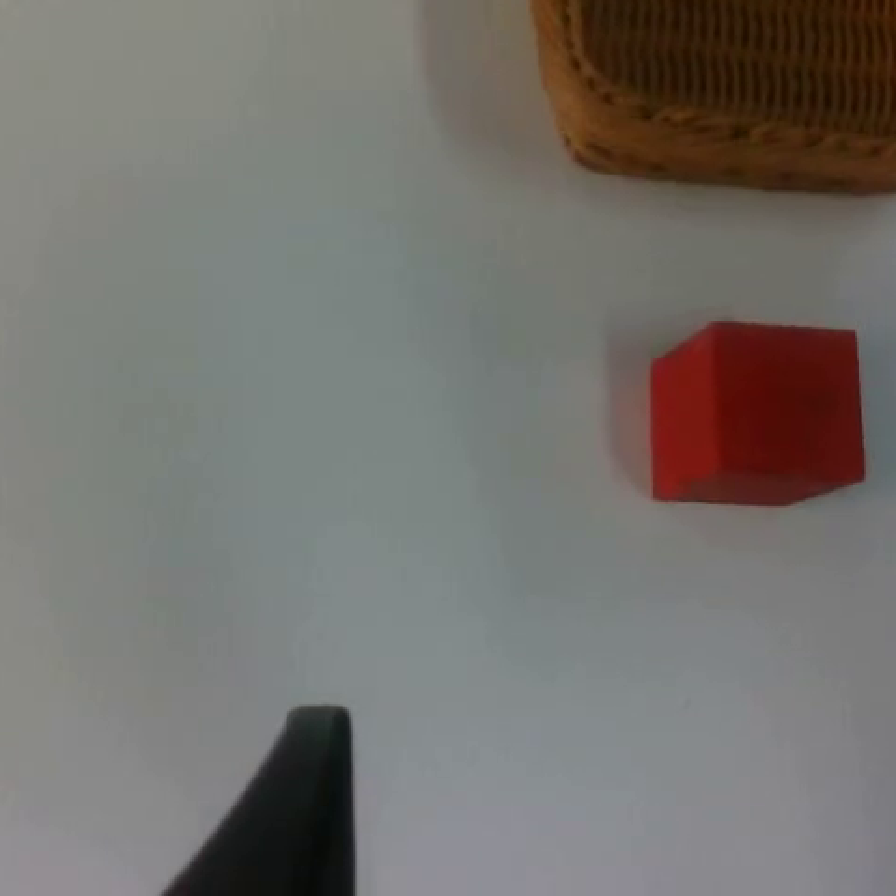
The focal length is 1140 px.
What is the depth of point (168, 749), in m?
0.34
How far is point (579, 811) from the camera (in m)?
0.36
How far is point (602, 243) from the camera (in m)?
0.41
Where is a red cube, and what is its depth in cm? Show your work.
Pixel: (755, 413)
Edges: (648, 413), (861, 413)
Apparent size = 861 - 648 = 213 px
Actual size ~ 6.7 cm
Distance from the camera = focal length * actual size / apparent size = 1140 * 6.7 / 213 = 35.9 cm
